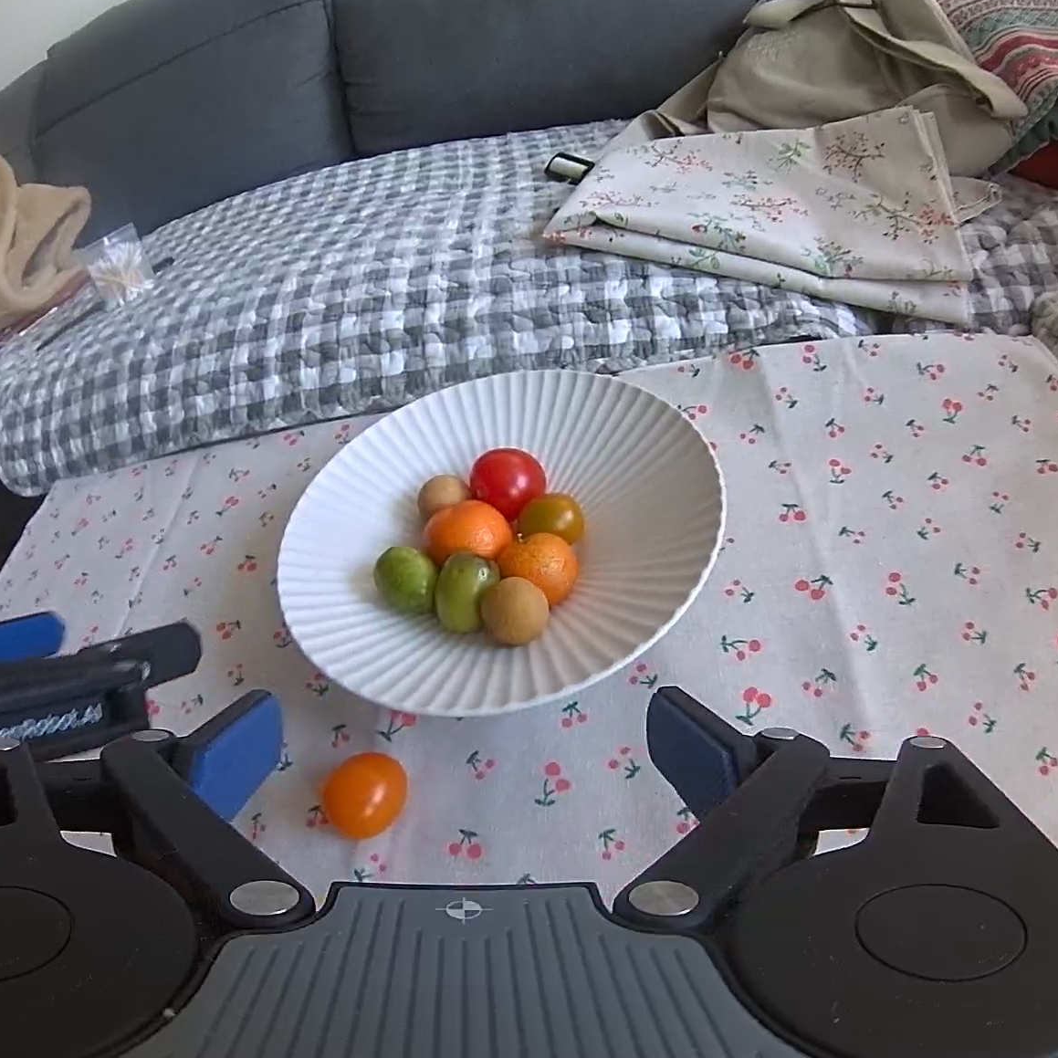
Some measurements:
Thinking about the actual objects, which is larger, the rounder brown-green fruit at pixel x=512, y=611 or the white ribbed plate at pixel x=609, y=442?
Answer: The white ribbed plate.
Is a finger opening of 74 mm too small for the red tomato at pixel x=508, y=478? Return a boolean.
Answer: False
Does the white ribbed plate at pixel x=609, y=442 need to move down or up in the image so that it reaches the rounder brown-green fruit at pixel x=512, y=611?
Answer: Down.
